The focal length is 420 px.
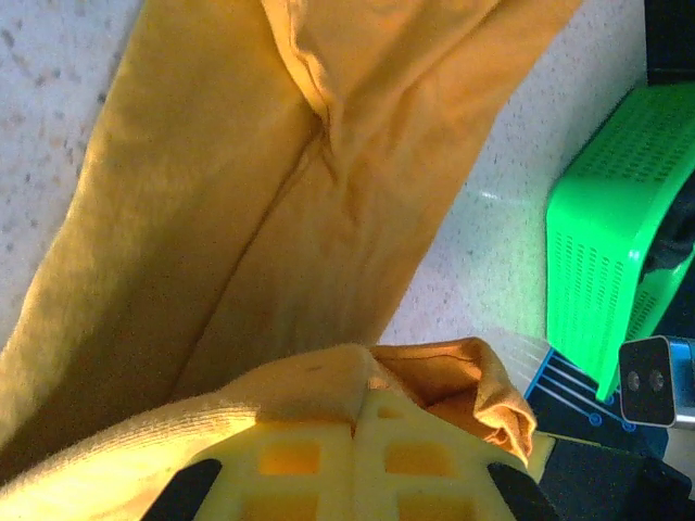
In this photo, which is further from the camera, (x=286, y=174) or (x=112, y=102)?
(x=286, y=174)

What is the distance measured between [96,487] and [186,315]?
71 millimetres

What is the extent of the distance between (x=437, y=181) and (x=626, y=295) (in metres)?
0.24

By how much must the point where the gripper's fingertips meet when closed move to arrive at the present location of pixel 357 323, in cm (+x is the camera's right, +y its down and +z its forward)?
(0.5, 0.5, 16.5)

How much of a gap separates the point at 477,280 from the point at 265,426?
322 mm

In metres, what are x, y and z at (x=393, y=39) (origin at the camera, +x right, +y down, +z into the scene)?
(0.021, -0.099, 0.189)

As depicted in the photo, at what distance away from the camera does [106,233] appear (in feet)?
0.46

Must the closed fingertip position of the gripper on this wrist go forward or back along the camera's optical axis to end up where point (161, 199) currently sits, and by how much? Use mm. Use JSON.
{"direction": "forward", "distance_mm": 55}

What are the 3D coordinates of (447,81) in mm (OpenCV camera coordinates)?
(53, -94, 221)

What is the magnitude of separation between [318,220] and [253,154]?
0.159 ft

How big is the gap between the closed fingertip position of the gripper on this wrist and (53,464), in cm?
8.9

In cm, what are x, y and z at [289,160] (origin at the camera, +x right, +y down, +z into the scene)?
(-2.5, -4.3, 18.1)

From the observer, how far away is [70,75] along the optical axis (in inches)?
4.86

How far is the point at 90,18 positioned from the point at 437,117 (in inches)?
6.39

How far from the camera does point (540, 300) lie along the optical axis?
1.688 ft

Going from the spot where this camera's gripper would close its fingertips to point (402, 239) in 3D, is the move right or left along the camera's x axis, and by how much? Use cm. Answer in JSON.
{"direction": "right", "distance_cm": 3.1}

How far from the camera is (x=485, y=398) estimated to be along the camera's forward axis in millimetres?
120

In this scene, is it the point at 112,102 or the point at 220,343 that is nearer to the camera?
the point at 112,102

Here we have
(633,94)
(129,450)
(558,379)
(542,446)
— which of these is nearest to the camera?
(129,450)

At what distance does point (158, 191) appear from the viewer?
0.15m

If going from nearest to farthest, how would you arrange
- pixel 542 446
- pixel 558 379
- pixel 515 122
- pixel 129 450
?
pixel 129 450 < pixel 542 446 < pixel 515 122 < pixel 558 379

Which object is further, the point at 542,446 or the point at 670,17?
the point at 670,17

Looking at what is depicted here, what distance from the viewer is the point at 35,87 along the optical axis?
11.9cm

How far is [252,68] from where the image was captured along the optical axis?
153mm

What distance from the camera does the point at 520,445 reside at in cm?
12.7

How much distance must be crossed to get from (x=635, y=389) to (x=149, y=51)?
0.27m

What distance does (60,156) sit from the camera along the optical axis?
0.424 feet
